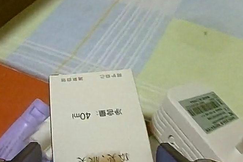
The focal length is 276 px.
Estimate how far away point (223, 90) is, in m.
0.24
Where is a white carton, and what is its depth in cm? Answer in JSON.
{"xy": [99, 140], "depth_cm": 16.0}
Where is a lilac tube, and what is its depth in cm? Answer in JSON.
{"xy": [18, 133], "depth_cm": 22.3}
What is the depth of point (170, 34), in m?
0.29
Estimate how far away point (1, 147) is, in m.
0.22
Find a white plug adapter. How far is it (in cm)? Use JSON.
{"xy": [202, 122], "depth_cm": 17.5}
